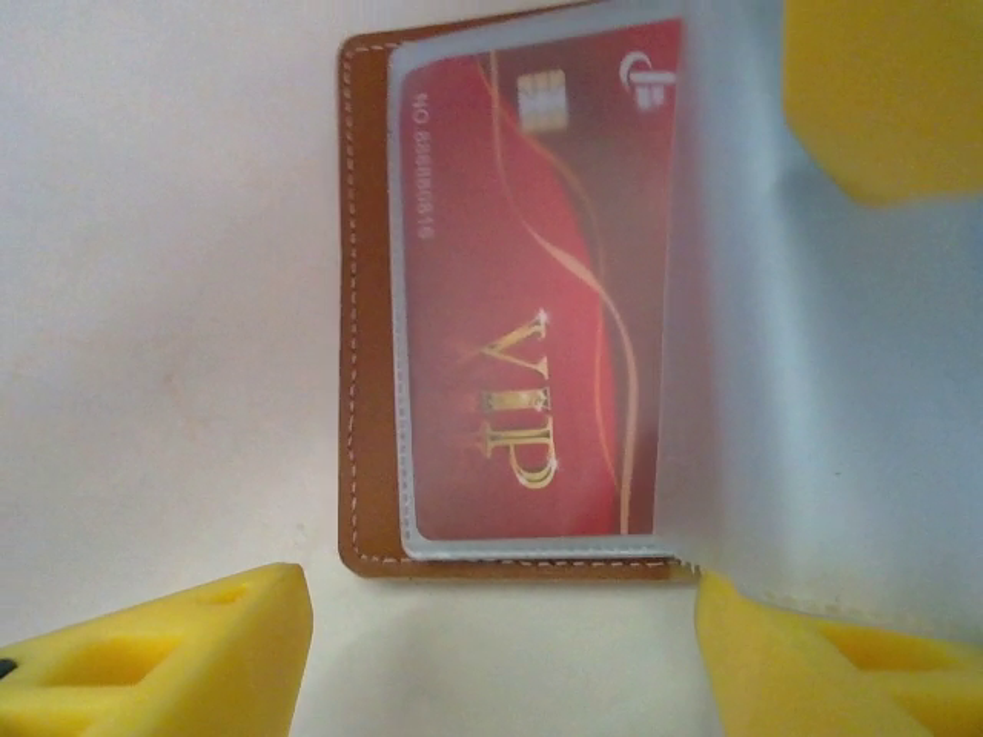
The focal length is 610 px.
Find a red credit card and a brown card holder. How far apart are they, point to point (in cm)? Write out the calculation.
Red credit card: at (538, 146), depth ≈ 10.6 cm
Brown card holder: at (370, 545), depth ≈ 11.0 cm
Offset across the image ≈ 7.7 cm
Depth offset = 11.0 − 10.6 = 0.4 cm
Straight-line distance = √(offset across the image² + depth offset²) = √(7.7² + 0.4²) = 7.7 cm
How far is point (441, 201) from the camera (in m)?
0.110
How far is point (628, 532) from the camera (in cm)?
9.7
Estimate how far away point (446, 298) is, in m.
0.109
